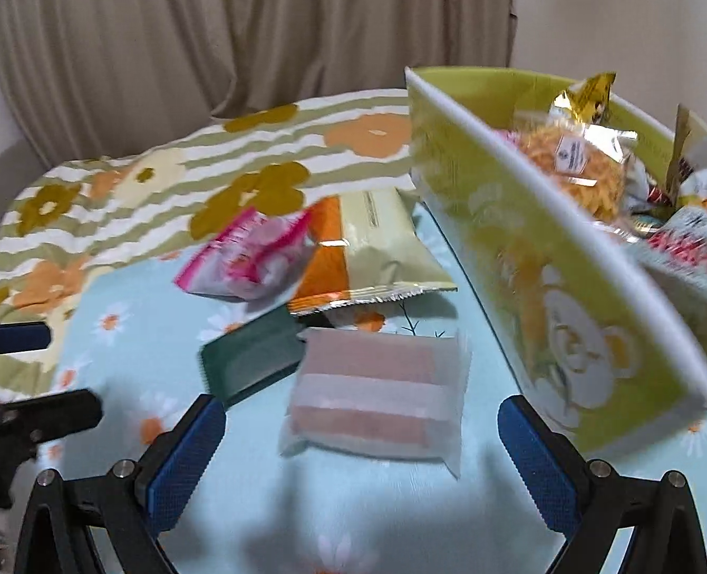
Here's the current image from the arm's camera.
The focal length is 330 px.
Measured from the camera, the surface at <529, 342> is 0.148 m away.
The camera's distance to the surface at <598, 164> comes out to 0.152 m.
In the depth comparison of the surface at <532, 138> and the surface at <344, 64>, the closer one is the surface at <532, 138>.
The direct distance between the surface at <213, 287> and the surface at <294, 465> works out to 0.147 m.
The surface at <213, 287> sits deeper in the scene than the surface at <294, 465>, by 0.077 m.
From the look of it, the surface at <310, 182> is 0.684 m from the camera.
